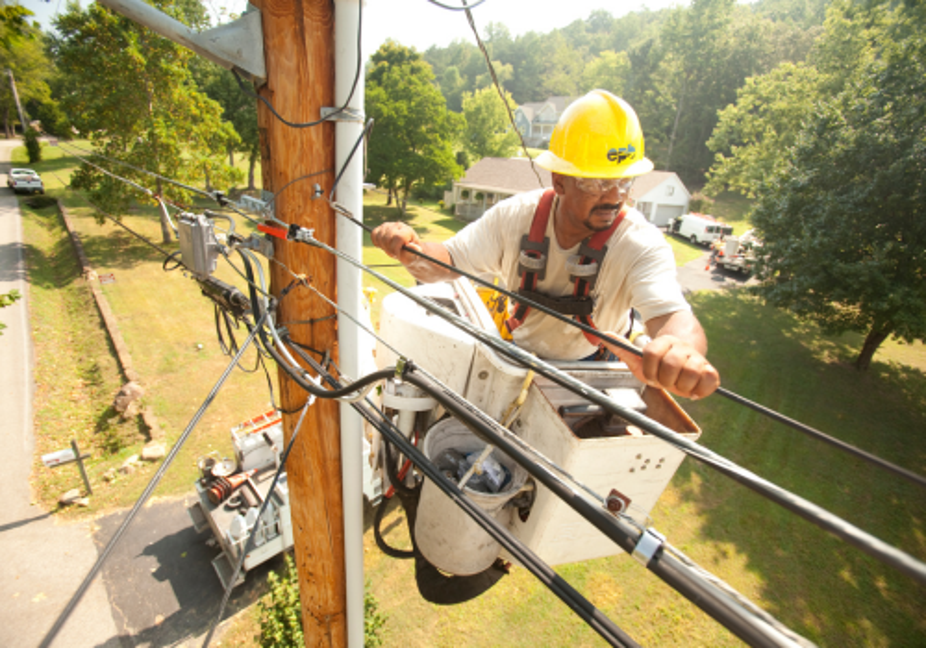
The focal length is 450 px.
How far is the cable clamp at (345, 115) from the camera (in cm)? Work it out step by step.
Opposite edges: (320, 113), (364, 115)
True size ≈ 20.4 cm
Size in pixels = √((364 − 320)² + (115 − 113)²) = 44 px
Depth = focal length × true size / size in pixels = 450 × 20.4 / 44 = 208.6 cm
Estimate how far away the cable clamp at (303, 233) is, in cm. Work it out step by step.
Opposite edges: (288, 232), (315, 239)
True size ≈ 12.7 cm
Size in pixels = √((315 − 288)² + (239 − 232)²) = 28 px
Depth = focal length × true size / size in pixels = 450 × 12.7 / 28 = 204.1 cm
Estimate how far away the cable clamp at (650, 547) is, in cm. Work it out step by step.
Opposite edges: (657, 531), (637, 561)
True size ≈ 8.9 cm
Size in pixels = √((657 − 637)² + (561 − 531)²) = 36 px
Depth = focal length × true size / size in pixels = 450 × 8.9 / 36 = 111.2 cm
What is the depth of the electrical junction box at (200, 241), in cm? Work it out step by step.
Opposite edges: (195, 214), (203, 278)
True size ≈ 35.1 cm
Size in pixels = √((203 − 195)² + (278 − 214)²) = 64 px
Depth = focal length × true size / size in pixels = 450 × 35.1 / 64 = 246.8 cm
